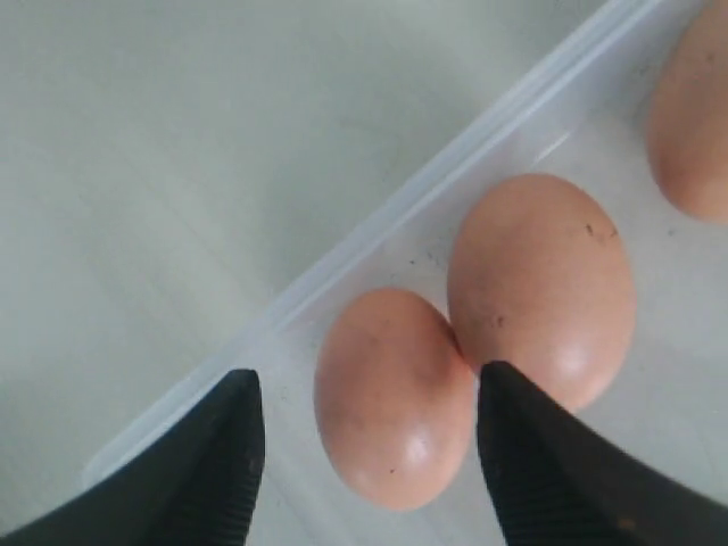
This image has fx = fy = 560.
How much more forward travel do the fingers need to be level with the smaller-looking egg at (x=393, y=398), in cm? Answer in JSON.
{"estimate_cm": 1.0}
